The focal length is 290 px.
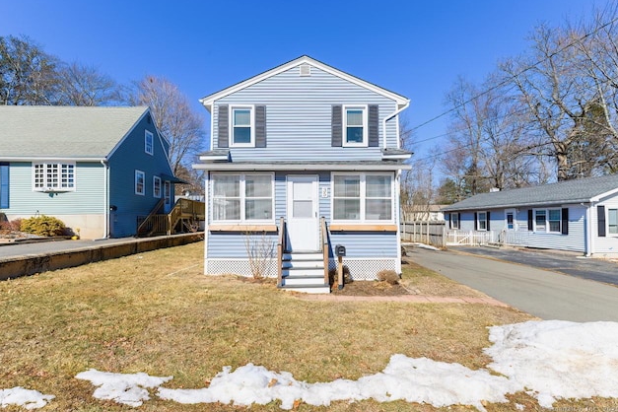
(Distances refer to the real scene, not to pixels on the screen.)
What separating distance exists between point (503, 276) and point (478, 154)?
2880 centimetres

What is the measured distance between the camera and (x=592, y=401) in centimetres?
296

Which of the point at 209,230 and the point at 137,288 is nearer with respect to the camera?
the point at 137,288

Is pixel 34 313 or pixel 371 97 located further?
pixel 371 97

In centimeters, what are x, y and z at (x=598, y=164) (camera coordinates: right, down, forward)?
(2526, -367, 2532)

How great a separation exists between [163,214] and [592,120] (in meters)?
32.9

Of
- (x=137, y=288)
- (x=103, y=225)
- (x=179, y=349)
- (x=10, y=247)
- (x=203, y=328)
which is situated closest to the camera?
(x=179, y=349)

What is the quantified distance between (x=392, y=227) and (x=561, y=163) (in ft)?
89.5

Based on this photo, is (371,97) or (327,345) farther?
(371,97)

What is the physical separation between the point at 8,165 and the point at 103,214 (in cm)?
521

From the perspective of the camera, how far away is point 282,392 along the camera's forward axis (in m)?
3.00

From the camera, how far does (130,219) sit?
1715 cm

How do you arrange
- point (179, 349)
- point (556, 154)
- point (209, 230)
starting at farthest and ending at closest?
point (556, 154) > point (209, 230) > point (179, 349)

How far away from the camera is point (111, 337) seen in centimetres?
415

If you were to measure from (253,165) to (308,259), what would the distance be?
122 inches

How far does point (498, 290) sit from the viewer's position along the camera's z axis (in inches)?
306

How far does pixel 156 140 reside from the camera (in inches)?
819

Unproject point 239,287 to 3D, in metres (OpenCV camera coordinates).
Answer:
(-1.71, 1.98, 7.06)

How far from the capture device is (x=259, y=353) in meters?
3.82

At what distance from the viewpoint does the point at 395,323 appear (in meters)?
4.99

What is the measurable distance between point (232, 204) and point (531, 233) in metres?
18.8

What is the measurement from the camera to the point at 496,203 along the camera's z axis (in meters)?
20.8

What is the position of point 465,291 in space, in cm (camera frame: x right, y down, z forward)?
(400, 217, 741)
